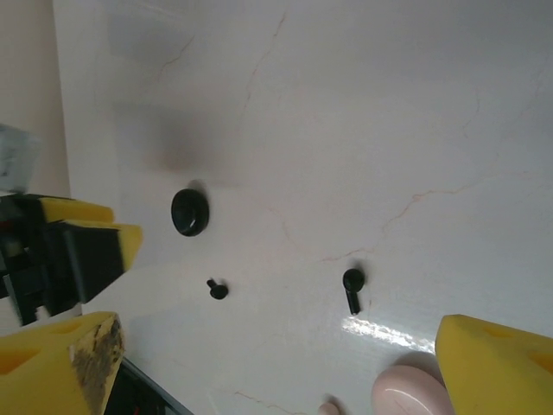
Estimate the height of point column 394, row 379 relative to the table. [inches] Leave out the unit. 0.7
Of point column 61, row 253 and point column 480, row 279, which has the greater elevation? point column 61, row 253
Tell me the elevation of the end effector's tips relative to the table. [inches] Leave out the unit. 5.2
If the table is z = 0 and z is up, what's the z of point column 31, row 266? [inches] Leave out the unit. 6.1
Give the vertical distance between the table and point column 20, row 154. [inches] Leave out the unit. 6.0
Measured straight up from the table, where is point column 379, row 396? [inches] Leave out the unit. 0.7
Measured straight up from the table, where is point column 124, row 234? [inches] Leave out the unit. 3.6
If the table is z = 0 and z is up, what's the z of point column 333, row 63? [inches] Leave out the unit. 0.0
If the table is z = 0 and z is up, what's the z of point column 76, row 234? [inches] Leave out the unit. 5.0
